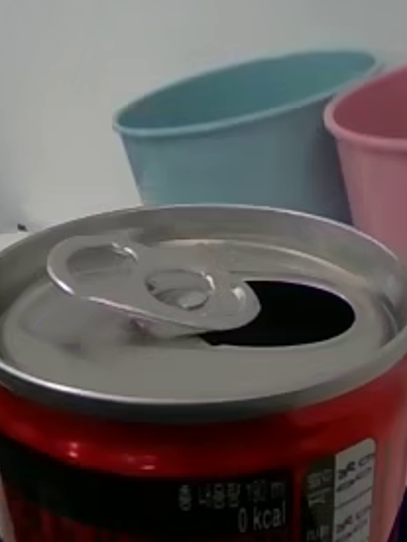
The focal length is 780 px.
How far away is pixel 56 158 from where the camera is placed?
89.5 cm

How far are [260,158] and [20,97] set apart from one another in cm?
57.9

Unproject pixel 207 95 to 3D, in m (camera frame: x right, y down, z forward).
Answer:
(0.003, -0.121, 0.529)

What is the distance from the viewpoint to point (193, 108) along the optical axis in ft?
1.73

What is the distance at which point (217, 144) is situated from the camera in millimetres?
391

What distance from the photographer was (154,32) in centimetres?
65.5

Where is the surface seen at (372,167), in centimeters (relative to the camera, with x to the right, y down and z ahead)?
(6.8, -4.2, 31.2)

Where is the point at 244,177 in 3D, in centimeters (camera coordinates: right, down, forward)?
(2.1, -4.8, 39.8)

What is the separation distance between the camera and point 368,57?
0.47m

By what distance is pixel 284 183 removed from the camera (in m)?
0.40

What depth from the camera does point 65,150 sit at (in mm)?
870

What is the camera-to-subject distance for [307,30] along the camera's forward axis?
52.7cm

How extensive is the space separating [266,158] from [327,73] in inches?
5.50

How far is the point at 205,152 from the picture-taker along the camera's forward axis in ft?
1.30
